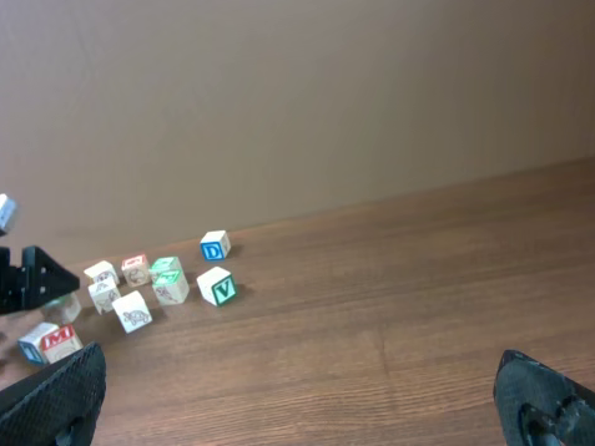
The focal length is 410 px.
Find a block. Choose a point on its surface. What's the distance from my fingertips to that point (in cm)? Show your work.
Where the fingertips would meet: at (299, 369), depth: about 9.5 cm
Block: at (217, 283), depth: about 44.6 cm
Forward = object depth - fingertip depth = 44.6 - 9.5 = 35.1 cm
Right of the fingertips: about -9.1 cm
Down from the fingertips: about 3.4 cm
Distance = sqrt(forward^2 + right^2 + down^2) = sqrt(35.1^2 + (-9.1)^2 + 3.4^2) = 36.4 cm
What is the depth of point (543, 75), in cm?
55.5
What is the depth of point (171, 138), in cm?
57.2
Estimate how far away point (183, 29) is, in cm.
51.3
